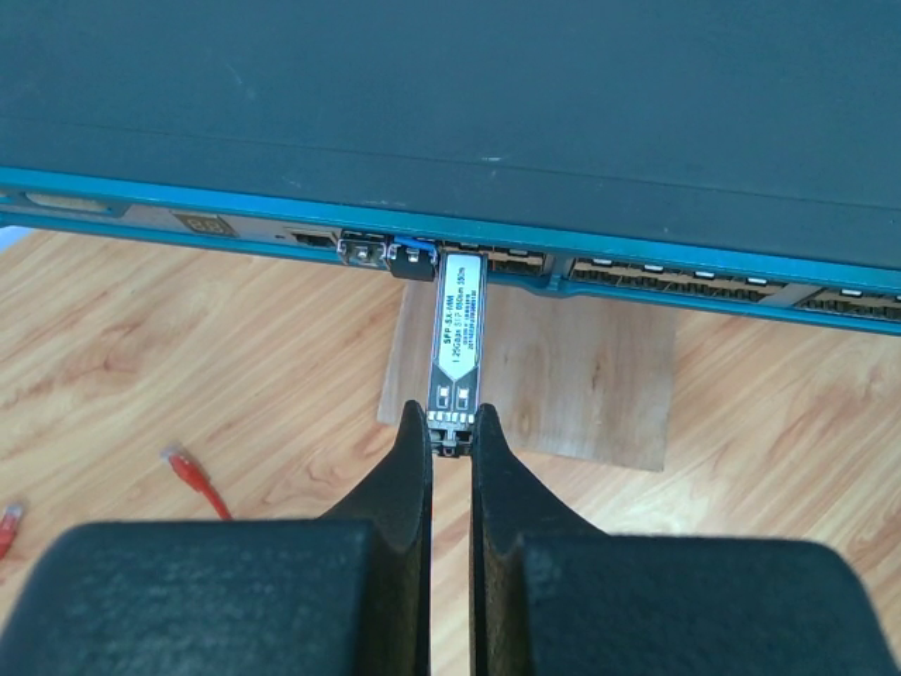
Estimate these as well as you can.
**What's your best estimate of how long the white printed label located at (458, 351) is?
A. 1.3 in
B. 2.0 in**
A.

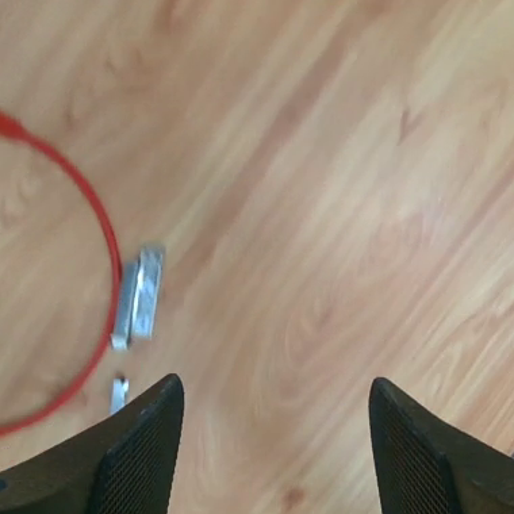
**What's your best estimate of how long the grey stub located at (142, 272) is?
A. 8.2 in
B. 14.8 in
C. 2.5 in
D. 4.6 in**
C.

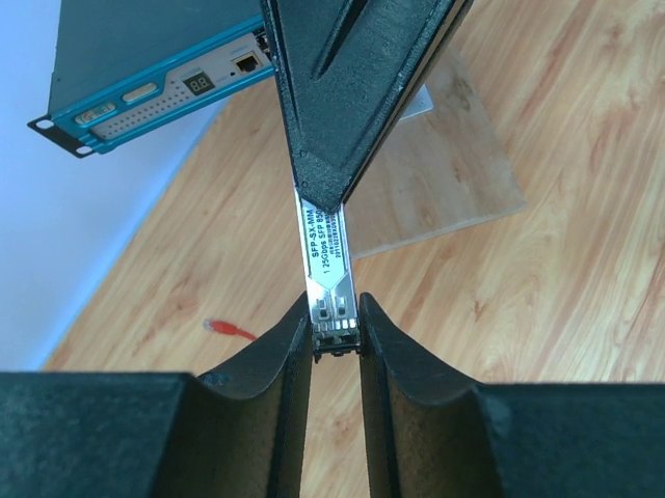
**What's your best estimate of how long the silver labelled module located at (326, 258) is?
A. 1.1 in
B. 0.7 in
C. 1.7 in**
C.

